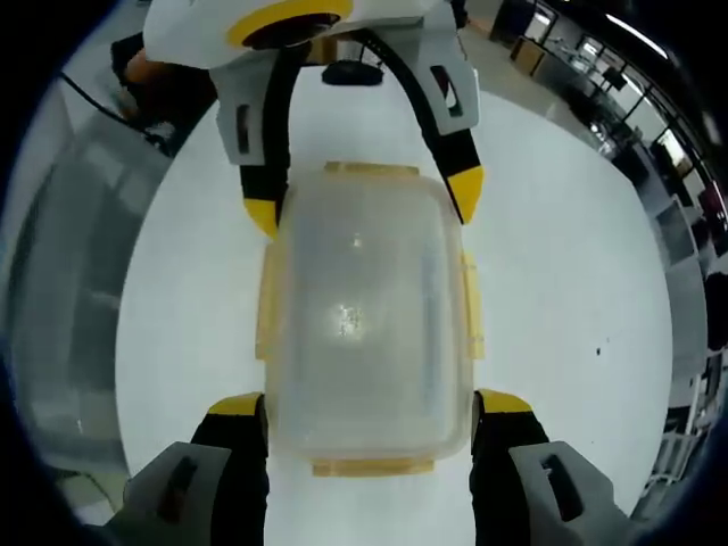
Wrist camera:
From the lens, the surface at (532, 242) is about 23 cm away.
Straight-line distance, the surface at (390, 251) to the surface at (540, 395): 21 cm.
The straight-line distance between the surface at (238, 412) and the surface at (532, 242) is 30 cm.
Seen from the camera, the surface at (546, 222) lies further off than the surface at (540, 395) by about 6 cm.
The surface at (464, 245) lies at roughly 22 cm from the camera.
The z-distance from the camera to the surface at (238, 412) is 8 cm.
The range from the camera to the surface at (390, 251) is 16 cm.
